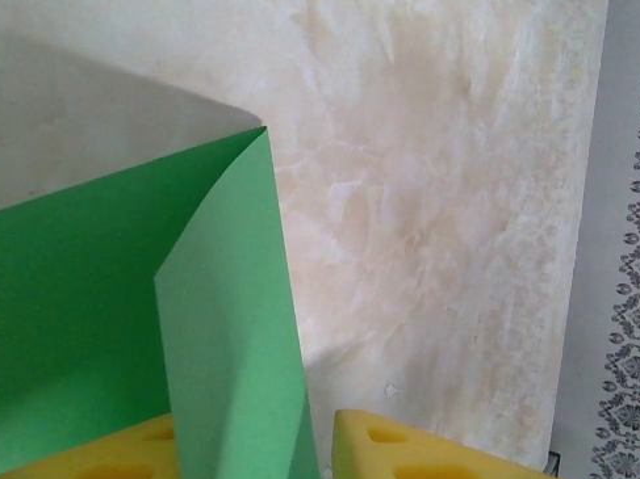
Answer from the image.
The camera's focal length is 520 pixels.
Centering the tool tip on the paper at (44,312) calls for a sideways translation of 5 cm to the left.
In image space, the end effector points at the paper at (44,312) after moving up.
